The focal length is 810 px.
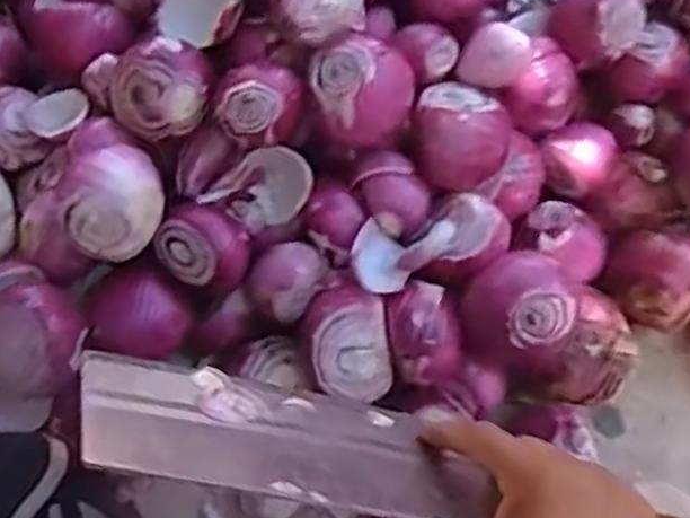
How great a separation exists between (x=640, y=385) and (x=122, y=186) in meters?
0.539

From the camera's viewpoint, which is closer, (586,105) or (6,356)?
(6,356)

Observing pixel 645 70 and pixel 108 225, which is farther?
pixel 645 70

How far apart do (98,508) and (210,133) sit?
0.440m

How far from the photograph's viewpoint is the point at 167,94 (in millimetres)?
665

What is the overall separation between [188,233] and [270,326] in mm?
123

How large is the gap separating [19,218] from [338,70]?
30.7cm

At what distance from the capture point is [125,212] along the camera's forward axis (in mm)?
630

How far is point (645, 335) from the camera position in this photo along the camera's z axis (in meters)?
0.834

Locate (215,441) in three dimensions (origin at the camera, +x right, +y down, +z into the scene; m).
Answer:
(-0.056, 0.077, 0.341)

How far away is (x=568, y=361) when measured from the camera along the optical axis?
73.8 centimetres

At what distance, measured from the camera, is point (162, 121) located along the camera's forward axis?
678 millimetres

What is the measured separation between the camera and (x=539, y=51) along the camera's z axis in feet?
2.493

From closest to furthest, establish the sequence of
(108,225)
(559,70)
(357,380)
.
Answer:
(108,225) < (357,380) < (559,70)

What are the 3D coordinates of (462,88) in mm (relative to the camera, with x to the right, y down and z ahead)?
(101, -149, 718)

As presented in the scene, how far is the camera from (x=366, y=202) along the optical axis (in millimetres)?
705

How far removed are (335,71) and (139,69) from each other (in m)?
0.165

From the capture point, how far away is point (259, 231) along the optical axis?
726mm

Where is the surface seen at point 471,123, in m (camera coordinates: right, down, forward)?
(0.104, -0.114, 0.689)

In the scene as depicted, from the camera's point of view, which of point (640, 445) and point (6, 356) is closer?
point (6, 356)

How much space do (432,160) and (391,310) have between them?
0.129 meters

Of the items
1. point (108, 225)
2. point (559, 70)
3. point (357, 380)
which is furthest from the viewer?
point (559, 70)

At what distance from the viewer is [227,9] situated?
685 millimetres
